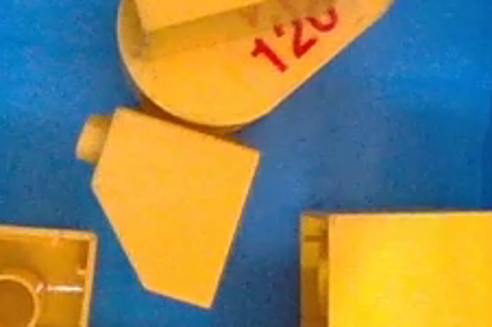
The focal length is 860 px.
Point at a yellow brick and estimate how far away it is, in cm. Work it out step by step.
Pixel: (170, 184)
Edge pixels: (92, 185), (235, 230)
Size in pixels = sqrt((235 - 92)^2 + (230 - 185)^2) = 150 px
Physical size ≈ 2.9 cm
Distance = focal length * physical size / size in pixels = 860 * 2.9 / 150 = 16.6 cm
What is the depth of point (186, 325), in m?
0.192
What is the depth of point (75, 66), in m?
0.192
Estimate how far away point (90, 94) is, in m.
0.192
